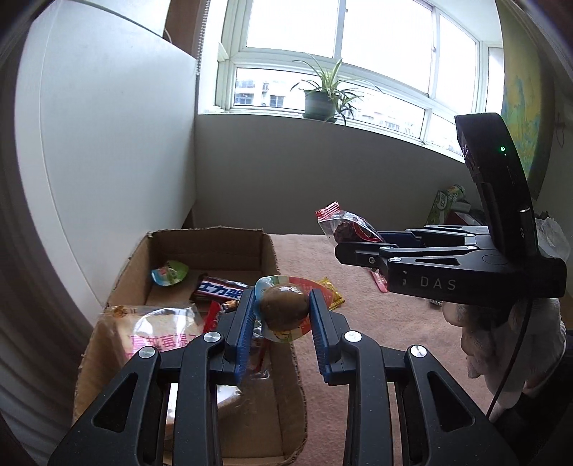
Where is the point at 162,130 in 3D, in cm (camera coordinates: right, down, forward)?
(-27.3, -24.6, 40.6)

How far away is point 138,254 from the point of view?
228 mm

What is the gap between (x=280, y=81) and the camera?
120.2 centimetres

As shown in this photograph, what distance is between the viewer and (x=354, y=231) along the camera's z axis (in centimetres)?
17.2

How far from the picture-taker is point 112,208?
0.26 m

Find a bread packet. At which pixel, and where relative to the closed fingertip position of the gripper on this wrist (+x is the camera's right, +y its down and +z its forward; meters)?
(158, 332), offset (-0.101, 0.042, 0.016)

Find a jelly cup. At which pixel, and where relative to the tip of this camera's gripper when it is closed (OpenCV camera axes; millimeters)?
[170,272], offset (-142, 10, 123)

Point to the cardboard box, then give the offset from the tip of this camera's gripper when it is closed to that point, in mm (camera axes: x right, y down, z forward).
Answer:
[269,251], offset (-16, -19, 138)

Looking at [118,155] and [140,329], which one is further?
[118,155]

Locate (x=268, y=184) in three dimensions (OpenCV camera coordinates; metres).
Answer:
(-0.053, -0.199, 0.798)

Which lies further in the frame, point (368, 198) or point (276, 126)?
point (368, 198)

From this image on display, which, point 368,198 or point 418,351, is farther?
point 368,198

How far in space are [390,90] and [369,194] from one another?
1098mm

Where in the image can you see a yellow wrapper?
(336, 295)

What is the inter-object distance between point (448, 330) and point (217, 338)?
32.4 centimetres

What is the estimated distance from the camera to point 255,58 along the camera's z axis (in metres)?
1.06

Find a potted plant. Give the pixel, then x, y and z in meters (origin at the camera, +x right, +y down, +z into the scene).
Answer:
(321,100), at (0.145, -0.514, 0.704)

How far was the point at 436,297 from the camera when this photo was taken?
0.09 meters

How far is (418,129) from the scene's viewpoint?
1.45 metres

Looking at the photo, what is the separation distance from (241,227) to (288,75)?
3.602 ft

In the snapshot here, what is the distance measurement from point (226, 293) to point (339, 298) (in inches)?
5.76

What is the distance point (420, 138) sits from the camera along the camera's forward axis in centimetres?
148.2

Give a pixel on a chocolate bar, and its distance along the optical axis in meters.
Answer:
(218, 290), 0.240 meters
